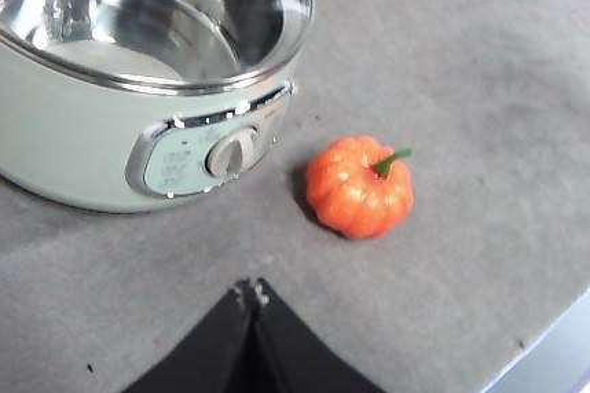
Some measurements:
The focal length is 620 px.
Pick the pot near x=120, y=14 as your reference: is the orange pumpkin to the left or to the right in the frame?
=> Right.
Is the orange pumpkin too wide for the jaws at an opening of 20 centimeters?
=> No.
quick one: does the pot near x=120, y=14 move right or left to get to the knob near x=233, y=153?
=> Right.
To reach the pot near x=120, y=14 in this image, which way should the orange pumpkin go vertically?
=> Up.
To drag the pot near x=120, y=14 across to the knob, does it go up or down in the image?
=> Down.
